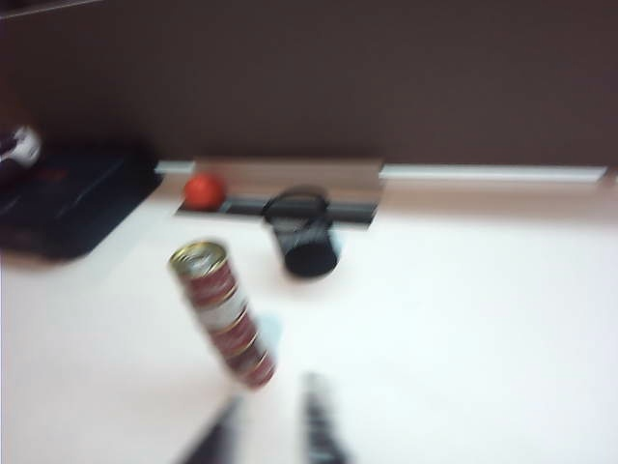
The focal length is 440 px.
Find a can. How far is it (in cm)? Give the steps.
Location: (200, 265)
Edges: (190, 243), (222, 300)
Span in the image = √((222 − 190)² + (300 − 243)²) = 65 px
True span ≈ 6.3 cm
Depth = focal length × true span ÷ span in the image = 440 × 6.3 ÷ 65 = 42.6 cm
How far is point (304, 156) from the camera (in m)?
0.784
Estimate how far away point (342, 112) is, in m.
0.696
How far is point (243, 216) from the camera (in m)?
0.763
